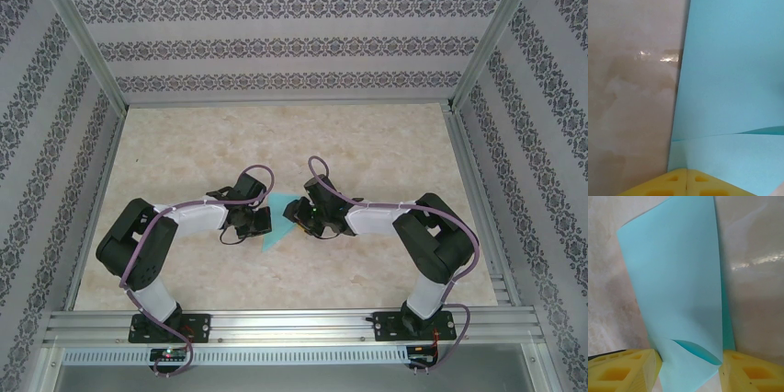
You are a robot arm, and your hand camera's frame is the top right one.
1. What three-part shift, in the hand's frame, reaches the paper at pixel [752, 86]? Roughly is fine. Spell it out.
right by three centimetres, up by four centimetres, forward by two centimetres
